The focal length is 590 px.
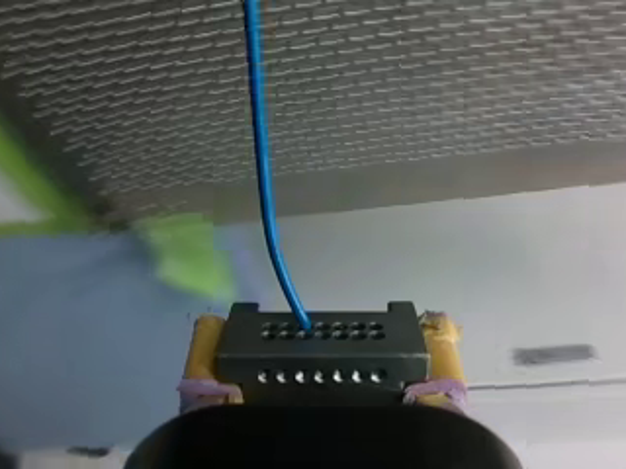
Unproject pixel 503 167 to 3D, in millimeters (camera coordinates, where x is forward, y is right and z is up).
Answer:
(512, 165, 58)

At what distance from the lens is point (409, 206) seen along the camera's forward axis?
1.854 feet

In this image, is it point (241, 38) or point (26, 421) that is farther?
point (26, 421)

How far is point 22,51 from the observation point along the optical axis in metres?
0.40

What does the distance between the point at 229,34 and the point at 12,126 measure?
202 millimetres

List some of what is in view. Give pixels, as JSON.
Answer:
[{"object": "black connector", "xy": [321, 358]}, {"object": "blue cable", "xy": [263, 176]}]

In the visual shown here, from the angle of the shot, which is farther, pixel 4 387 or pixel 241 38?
pixel 4 387

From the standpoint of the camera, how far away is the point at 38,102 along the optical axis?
1.467 ft

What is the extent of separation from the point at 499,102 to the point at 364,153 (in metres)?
0.12

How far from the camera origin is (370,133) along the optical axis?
47.9 centimetres

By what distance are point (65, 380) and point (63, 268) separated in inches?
13.57

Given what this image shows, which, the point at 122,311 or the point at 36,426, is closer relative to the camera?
the point at 122,311

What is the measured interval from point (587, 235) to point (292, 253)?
1.003 ft

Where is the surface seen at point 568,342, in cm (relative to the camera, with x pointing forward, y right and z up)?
(82.8, 36.1, -15.3)

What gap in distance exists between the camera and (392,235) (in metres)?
0.61

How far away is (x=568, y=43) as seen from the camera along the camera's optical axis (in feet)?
1.29

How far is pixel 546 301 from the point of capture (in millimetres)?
727

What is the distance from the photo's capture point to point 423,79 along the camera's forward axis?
431 mm
